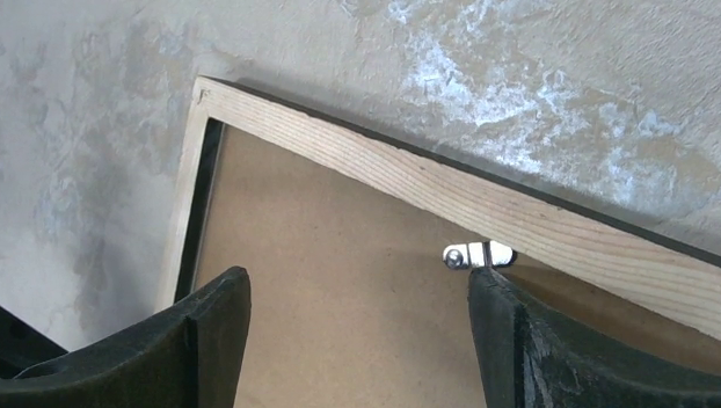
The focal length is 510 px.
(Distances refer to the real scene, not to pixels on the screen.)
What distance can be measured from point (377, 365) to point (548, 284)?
0.238 ft

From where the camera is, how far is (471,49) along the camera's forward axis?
163mm

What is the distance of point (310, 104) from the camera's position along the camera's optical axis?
0.207 metres

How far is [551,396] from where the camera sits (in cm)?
8.3

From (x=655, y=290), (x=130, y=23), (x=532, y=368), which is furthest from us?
(x=130, y=23)

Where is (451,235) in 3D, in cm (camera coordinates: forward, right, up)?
(16.2, 2.9, -1.0)

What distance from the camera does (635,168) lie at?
0.134 metres

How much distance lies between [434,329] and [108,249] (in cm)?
23.8

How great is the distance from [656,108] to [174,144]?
0.223 metres

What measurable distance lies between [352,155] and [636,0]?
92mm

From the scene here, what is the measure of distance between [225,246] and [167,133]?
0.269ft

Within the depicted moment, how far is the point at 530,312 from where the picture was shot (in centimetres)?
10.3

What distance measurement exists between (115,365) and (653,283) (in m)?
0.115

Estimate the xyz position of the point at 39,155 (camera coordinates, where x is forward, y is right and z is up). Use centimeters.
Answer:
(37.8, -24.0, 3.6)

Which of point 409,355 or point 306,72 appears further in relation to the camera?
point 306,72

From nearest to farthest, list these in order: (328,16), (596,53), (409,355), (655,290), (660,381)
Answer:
(660,381), (655,290), (596,53), (409,355), (328,16)

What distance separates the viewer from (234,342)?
12.8 cm

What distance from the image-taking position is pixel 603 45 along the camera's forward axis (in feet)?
0.455

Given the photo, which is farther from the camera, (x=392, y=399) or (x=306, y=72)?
(x=306, y=72)

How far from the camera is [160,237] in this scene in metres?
0.279

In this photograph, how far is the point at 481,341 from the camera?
0.133 meters

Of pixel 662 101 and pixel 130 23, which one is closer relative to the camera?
pixel 662 101

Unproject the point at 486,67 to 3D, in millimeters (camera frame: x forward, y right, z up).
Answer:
(160, 40, 43)
